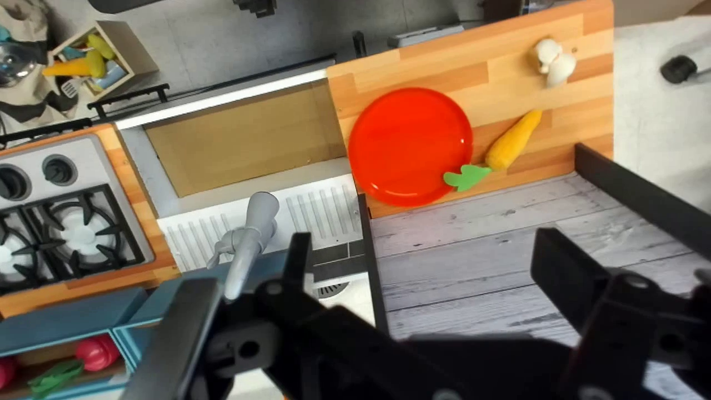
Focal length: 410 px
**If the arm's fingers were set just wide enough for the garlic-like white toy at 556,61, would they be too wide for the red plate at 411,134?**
no

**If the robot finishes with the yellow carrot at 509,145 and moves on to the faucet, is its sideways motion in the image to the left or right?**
left

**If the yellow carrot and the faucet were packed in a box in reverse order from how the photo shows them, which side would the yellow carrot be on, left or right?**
left

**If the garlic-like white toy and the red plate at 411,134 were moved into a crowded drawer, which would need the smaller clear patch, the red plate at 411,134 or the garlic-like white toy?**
the garlic-like white toy

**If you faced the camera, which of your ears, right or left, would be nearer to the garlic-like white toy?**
left

